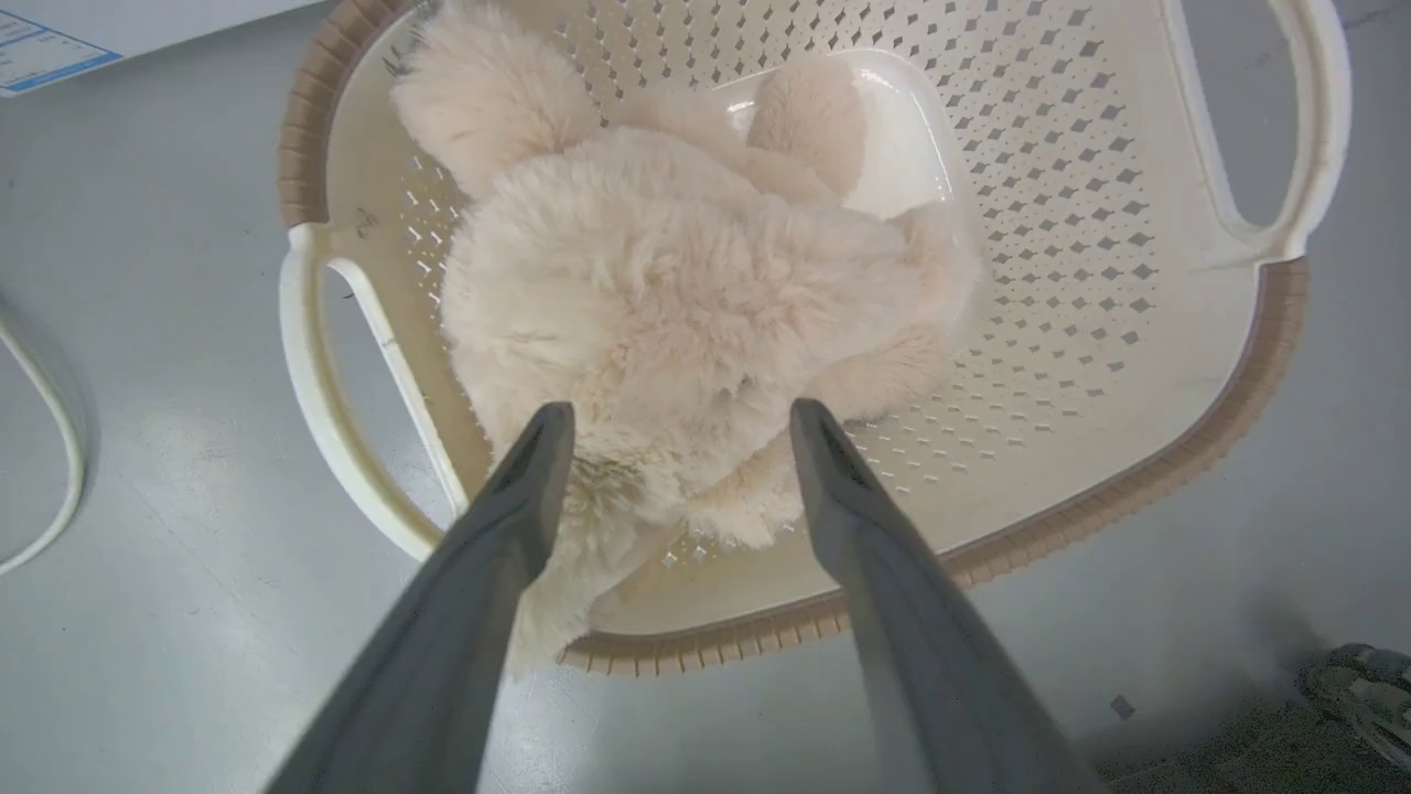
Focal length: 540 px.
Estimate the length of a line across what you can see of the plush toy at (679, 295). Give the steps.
Real size: about 16.5 cm
Endpoints: (450, 343), (952, 239)
Size in the image = sqrt((952 - 450)^2 + (343 - 239)^2) = 513 px
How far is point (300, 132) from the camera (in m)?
0.154
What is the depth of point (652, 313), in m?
0.128
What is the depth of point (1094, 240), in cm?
22.6
